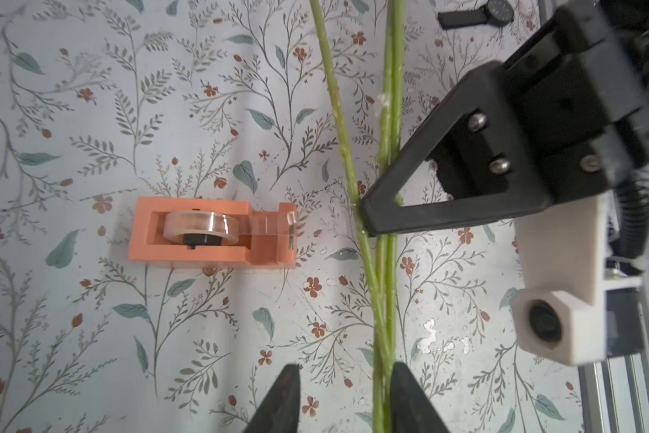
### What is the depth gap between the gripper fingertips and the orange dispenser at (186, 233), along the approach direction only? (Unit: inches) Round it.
4 inches.

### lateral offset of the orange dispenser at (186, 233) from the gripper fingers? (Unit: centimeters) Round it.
11 centimeters to the left or so.

